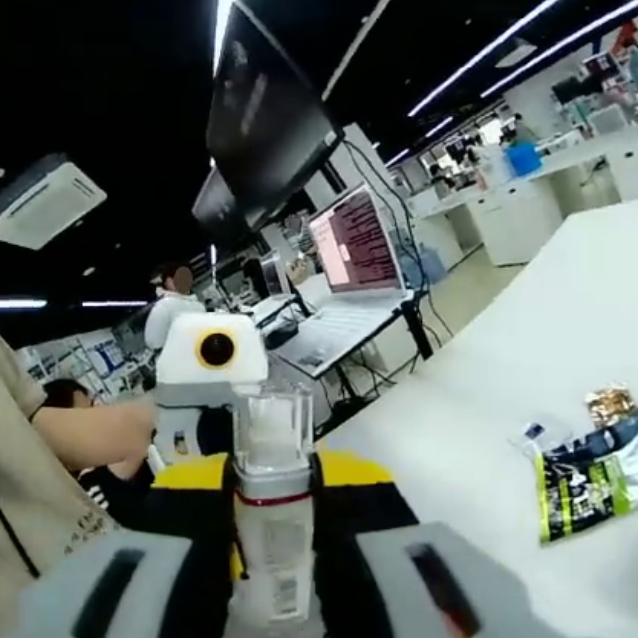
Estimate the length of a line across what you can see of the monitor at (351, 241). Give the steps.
Physical size: about 21.0 cm
Edges: (338, 202), (369, 290)
Size in the image = sqrt((369 - 338)^2 + (290 - 202)^2) = 93 px
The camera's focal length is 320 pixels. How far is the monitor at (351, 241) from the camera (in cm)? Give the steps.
Depth = focal length * physical size / size in the image = 320 * 21.0 / 93 = 72.3 cm
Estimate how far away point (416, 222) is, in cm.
335.3
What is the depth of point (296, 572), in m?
0.09
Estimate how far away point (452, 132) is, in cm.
428.3
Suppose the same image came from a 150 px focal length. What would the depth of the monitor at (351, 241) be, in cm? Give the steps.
Depth = focal length * physical size / size in the image = 150 * 21.0 / 93 = 33.9 cm
